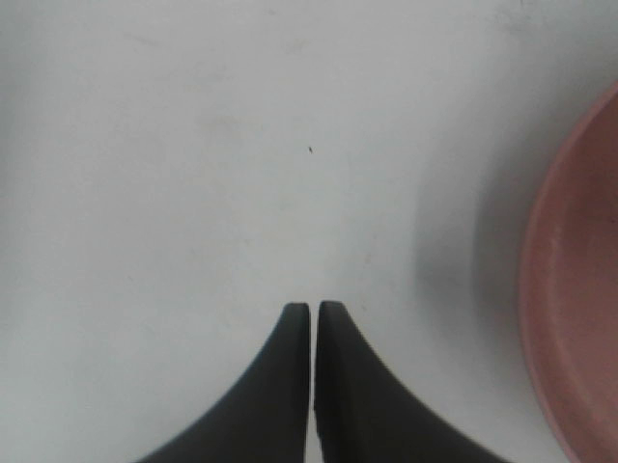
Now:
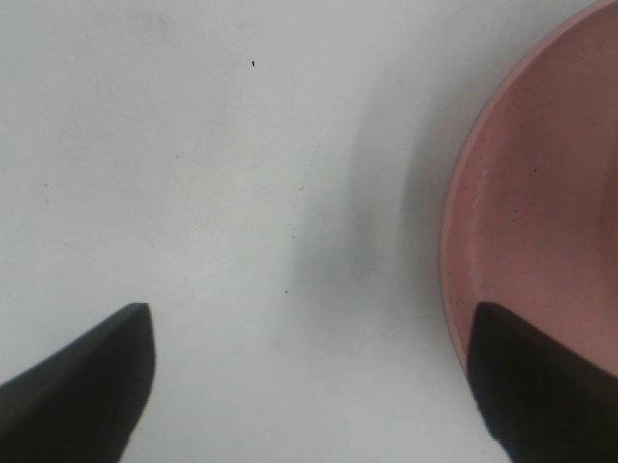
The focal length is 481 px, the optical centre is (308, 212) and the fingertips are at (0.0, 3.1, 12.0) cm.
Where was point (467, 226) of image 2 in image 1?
[544, 284]
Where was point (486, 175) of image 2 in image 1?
[558, 231]
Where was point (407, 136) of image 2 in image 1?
[469, 200]
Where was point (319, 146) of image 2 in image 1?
[380, 218]
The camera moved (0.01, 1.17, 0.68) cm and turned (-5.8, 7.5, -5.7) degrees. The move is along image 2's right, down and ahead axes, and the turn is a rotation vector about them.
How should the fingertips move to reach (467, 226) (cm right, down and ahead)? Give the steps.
In image 1: (544, 284)
Lens distortion: small
With the camera's turn undone = (544, 284) rotated by (5.8, -7.5, 5.7) degrees = (463, 251)
Shift in y = 251 - 226 = 25 px
Pixels from centre = 251 - 212 = 39 px
Depth = (focal length * move down - pixels from centre * move ahead) / shift = (481 * 1.17 - 39 * 0.68) / 25 = (562.77 - 26.52) / 25 = 536.25 / 25 = 21.4 cm
Right of the camera = (x - centre x) * depth / focal length = (467 - 308) * 21.4 / 481 = 7.1 cm
Down from the camera = (y - centre y) * depth / focal length = (226 - 212) * 21.4 / 481 = 0.6 cm
From the fingertips = (right, down, depth) - fingertips = (7.1, 0.6, 21.4) - (0.0, 3.1, 12.0) = (7.1, -2.5, 9.4) cm
If I closed now, would that point be between the fingertips? no
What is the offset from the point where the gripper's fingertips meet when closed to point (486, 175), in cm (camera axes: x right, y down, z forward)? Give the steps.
In image 1: (558, 231)
Lens distortion: small
With the camera's turn undone = (558, 231) rotated by (5.8, -7.5, 5.7) degrees = (482, 203)
Shift in y = 203 - 175 = 28 px
Pixels from centre = 203 - 212 = -9 px
Depth = (focal length * move down - pixels from centre * move ahead) / shift = (481 * 1.17 - (-9) * 0.68) / 28 = (562.77 - (-6.12)) / 28 = 568.89 / 28 = 20.3 cm
Right of the camera = (x - centre x) * depth / focal length = (486 - 308) * 20.3 / 481 = 7.5 cm
Down from the camera = (y - centre y) * depth / focal length = (175 - 212) * 20.3 / 481 = -1.6 cm
From the fingertips = (right, down, depth) - fingertips = (7.5, -1.6, 20.3) - (0.0, 3.1, 12.0) = (7.5, -4.7, 8.3) cm
If I closed now, would that point be between the fingertips? no
